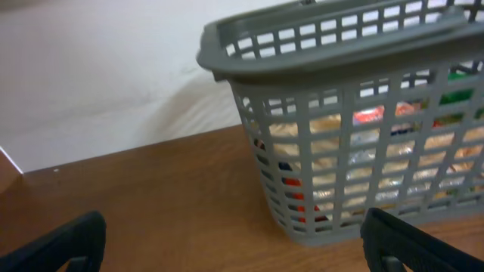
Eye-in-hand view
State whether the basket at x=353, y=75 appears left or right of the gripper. Right, judging by the image.
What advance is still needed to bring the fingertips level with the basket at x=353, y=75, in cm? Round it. Roughly 9 centimetres.
